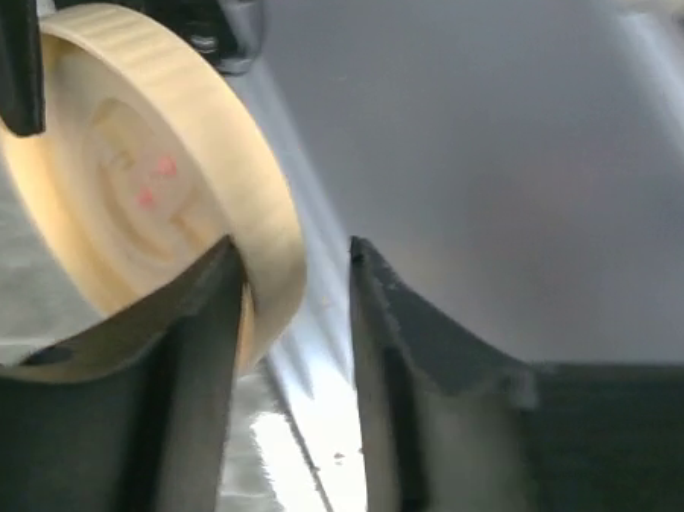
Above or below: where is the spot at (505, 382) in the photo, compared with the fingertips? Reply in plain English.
In the photo, the spot at (505, 382) is below the fingertips.
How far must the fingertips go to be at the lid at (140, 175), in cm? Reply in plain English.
The separation between the fingertips and the lid at (140, 175) measures 5 centimeters.
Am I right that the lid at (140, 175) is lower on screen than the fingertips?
No.
